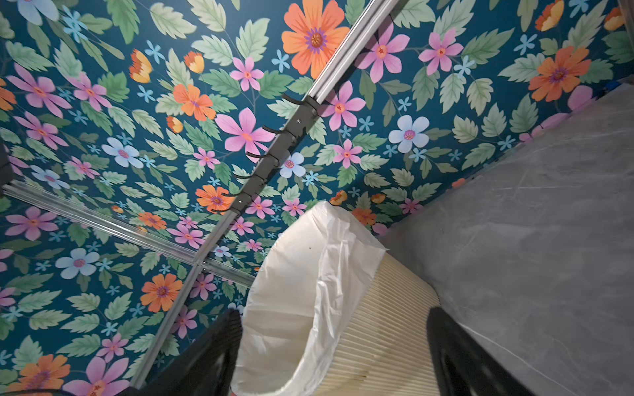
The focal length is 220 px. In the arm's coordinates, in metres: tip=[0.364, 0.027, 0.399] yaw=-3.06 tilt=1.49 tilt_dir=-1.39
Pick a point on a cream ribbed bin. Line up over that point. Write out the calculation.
Cream ribbed bin: at (381, 363)
Going straight down, the gripper lands: below the image
Gap right in the image ≈ -0.141 m
Gap up in the image ≈ 0.075 m
Image right, in the arm's axes = (cos(yaw), sin(yaw)) = (cos(-3.06), sin(-3.06)) = (-0.997, -0.082)
Image up, in the arm's axes = (-sin(yaw), cos(yaw)) = (0.082, -0.997)
Move = gap right × image right + gap up × image up = -0.141 × (-0.997, -0.082) + 0.075 × (0.082, -0.997) = (0.147, -0.063) m
Goal = tip + move = (0.364, 0.027) + (0.147, -0.063) = (0.511, -0.036) m
Distance to move = √(0.147² + (-0.063)²) = 0.160 m
Lined up before the move (within 0.02 m)? 0.160 ≥ 0.02, so no
